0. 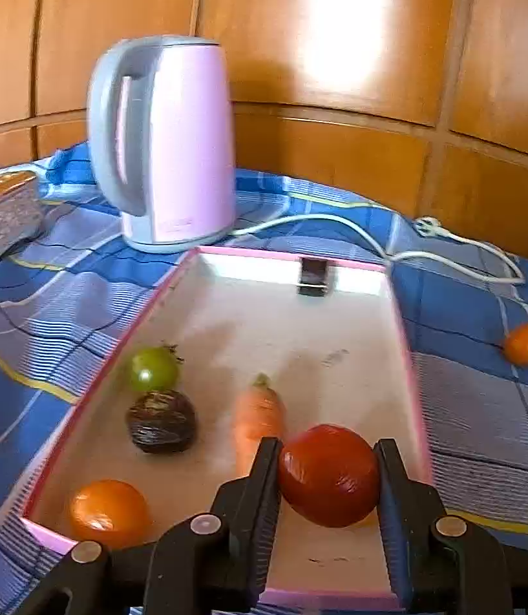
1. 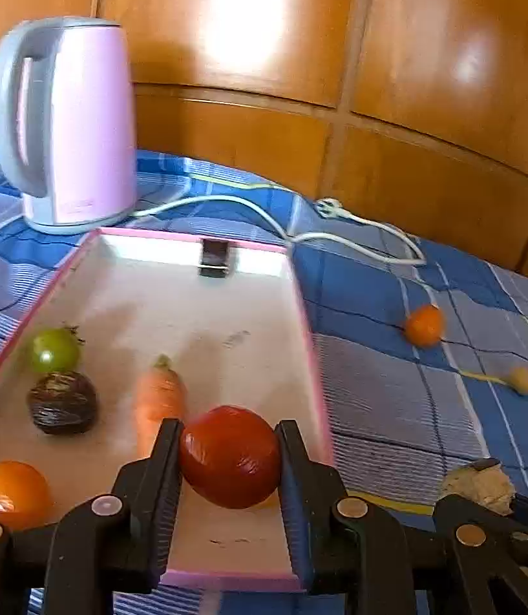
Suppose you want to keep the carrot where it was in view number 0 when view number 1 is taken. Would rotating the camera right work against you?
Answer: Yes.
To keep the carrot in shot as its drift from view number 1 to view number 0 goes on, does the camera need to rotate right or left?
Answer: Right.
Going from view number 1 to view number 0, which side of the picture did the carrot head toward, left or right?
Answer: Right.
